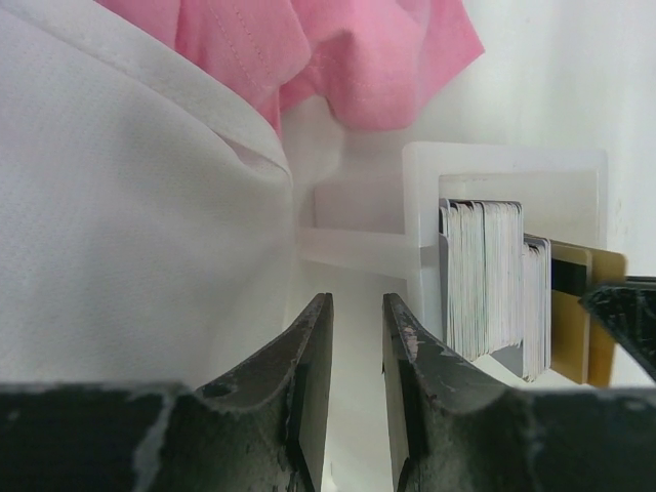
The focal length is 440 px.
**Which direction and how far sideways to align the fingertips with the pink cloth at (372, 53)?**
Right by 0.6 centimetres.

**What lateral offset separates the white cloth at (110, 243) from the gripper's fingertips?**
Left by 5.5 centimetres.

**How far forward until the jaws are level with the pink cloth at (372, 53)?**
7.8 centimetres.

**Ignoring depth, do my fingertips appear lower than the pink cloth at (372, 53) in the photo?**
Yes.

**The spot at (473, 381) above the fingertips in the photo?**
No.

